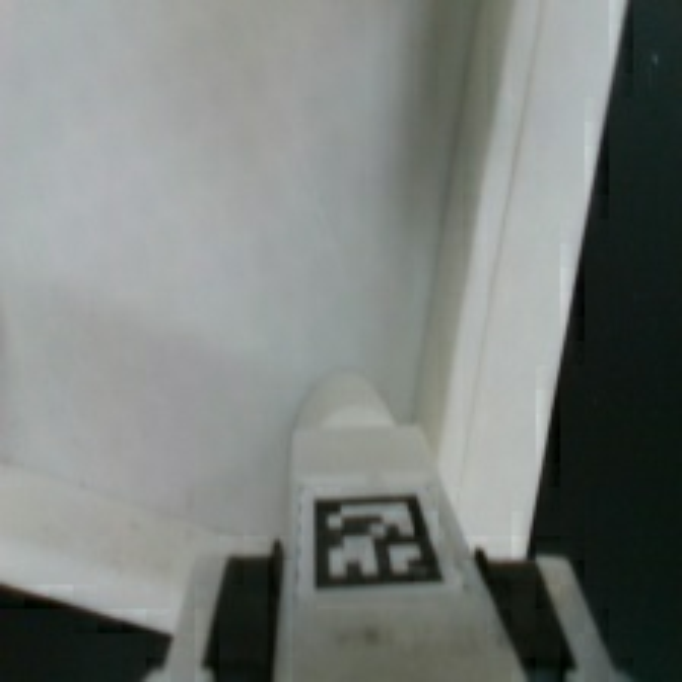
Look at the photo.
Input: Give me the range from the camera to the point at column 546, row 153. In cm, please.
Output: The depth is 11.8 cm.
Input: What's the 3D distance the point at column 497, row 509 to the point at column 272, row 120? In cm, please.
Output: I get 8.6 cm.
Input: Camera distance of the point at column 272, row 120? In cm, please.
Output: Roughly 13.6 cm.
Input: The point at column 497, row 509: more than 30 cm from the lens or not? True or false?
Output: False.
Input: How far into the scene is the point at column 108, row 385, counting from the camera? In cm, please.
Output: About 13.7 cm from the camera.
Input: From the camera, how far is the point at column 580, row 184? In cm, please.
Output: The camera is 12.0 cm from the point at column 580, row 184.
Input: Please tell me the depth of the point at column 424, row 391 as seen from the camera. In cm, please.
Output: It's 13.8 cm away.
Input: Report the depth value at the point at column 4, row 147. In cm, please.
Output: Depth: 12.9 cm.
